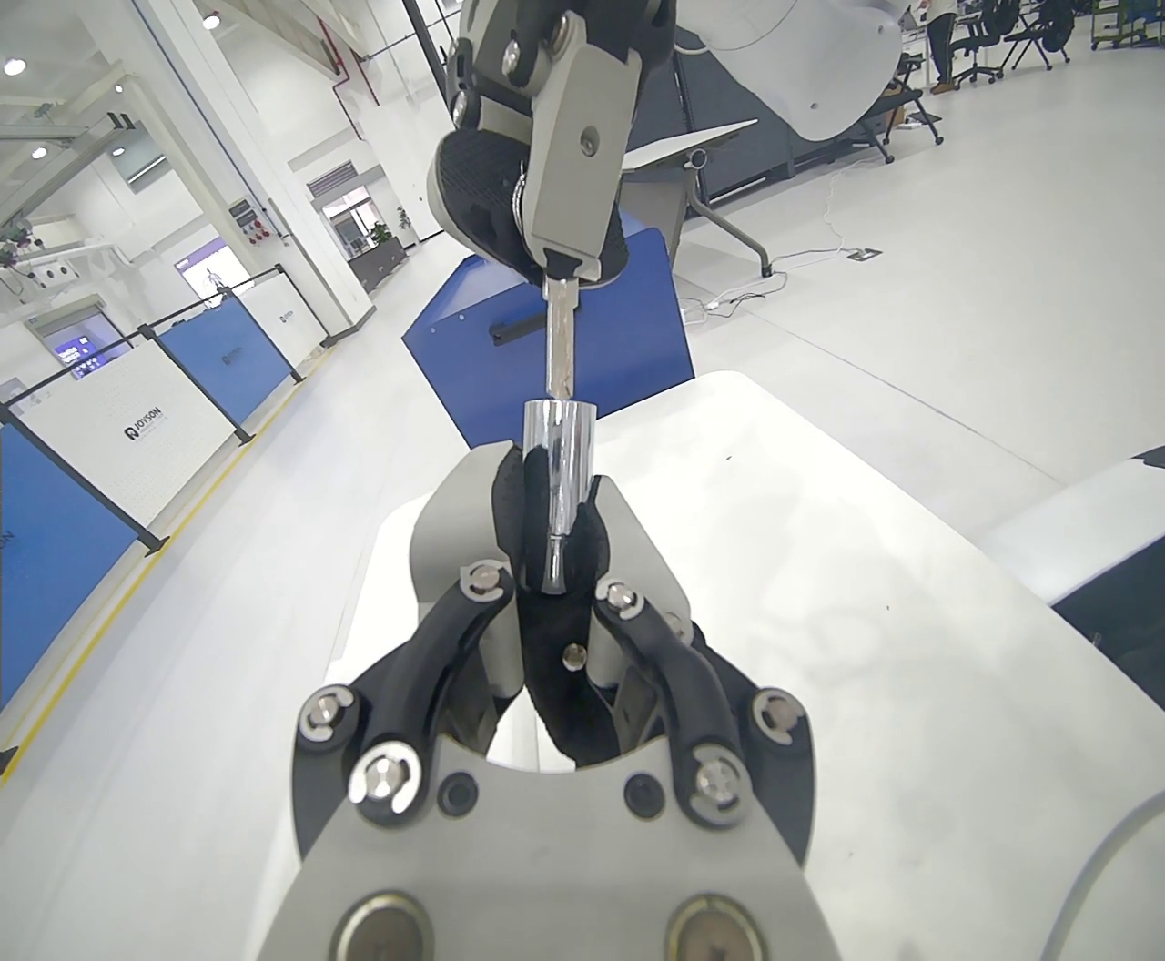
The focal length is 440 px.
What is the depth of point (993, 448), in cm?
105.6
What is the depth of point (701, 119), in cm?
335.0
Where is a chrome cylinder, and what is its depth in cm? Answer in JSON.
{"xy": [560, 429], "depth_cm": 11.1}
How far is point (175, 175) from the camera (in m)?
4.43
